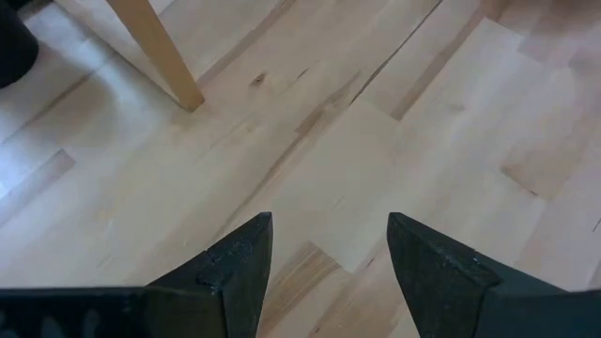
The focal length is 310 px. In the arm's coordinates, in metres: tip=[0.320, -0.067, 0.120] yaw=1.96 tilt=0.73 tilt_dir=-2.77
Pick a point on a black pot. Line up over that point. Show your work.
Black pot: pixel (17, 40)
Spot straight below the gripper: (315, 260)
Error right in the image: about -0.281 m
Error up in the image: about 0.200 m
Image right, in the arm's axes = (cos(yaw), sin(yaw)) = (cos(1.96), sin(1.96)) = (-0.379, 0.925)
Image up, in the arm's axes = (-sin(yaw), cos(yaw)) = (-0.925, -0.379)
Move = error right * image right + error up * image up = -0.281 * (-0.379, 0.925) + 0.200 * (-0.925, -0.379) = (-0.079, -0.336) m
New position = tip + move = (0.320, -0.067) + (-0.079, -0.336) = (0.241, -0.403) m
Length of the move = sqrt((-0.079)^2 + (-0.336)^2) = 0.345 m
Lined up already (within 0.02 m)? 0.345 >= 0.02, so no
